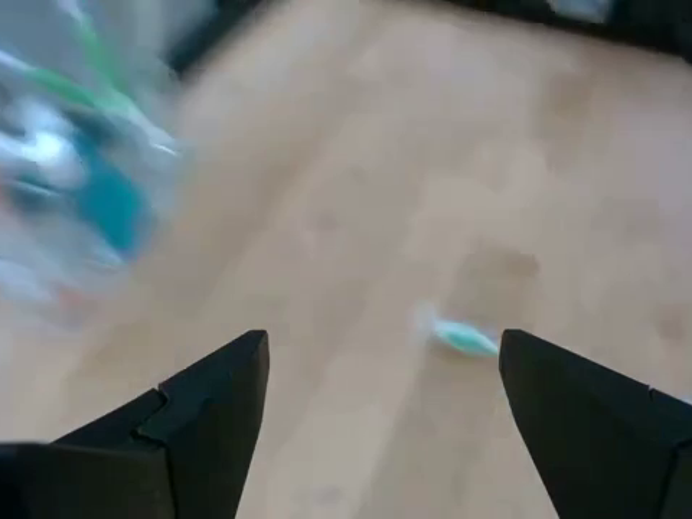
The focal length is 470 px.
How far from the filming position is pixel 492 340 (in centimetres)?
28.7

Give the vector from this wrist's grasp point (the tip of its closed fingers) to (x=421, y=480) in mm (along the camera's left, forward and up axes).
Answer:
(-31, 135, -96)

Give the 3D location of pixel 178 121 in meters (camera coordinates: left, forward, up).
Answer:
(0.146, 0.403, 0.119)

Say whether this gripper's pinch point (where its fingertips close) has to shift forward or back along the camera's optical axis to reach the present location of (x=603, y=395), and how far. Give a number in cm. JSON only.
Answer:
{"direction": "back", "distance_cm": 3.7}

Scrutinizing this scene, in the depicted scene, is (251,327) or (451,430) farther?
(251,327)

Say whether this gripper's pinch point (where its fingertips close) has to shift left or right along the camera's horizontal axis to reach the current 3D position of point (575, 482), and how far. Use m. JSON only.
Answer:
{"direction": "right", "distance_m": 0.030}

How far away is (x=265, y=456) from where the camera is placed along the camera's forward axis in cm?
25.3

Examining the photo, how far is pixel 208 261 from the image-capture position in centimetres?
32.3

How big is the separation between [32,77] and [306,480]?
0.963 feet

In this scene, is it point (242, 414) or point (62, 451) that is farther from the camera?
point (242, 414)

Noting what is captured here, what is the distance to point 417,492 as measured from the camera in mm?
241

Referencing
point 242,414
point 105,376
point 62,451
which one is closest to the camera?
point 62,451

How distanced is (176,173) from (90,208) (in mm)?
96

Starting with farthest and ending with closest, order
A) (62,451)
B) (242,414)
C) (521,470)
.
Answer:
(521,470) → (242,414) → (62,451)

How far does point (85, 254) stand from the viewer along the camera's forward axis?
29.6 centimetres

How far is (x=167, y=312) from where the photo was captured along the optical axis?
30.2cm

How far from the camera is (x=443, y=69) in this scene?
435mm

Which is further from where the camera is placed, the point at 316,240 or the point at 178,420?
the point at 316,240

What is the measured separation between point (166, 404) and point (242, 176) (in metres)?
0.315

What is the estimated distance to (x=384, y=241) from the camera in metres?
0.329

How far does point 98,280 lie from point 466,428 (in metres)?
0.255

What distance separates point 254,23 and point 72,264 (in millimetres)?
323

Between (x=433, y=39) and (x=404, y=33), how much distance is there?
0.030m

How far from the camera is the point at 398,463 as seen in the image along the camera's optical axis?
0.249 m

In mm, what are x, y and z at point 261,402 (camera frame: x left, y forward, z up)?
(18, 100, -31)

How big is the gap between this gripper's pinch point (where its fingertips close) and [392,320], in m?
0.188

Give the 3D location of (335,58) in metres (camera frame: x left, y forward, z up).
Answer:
(0.010, 0.448, 0.193)
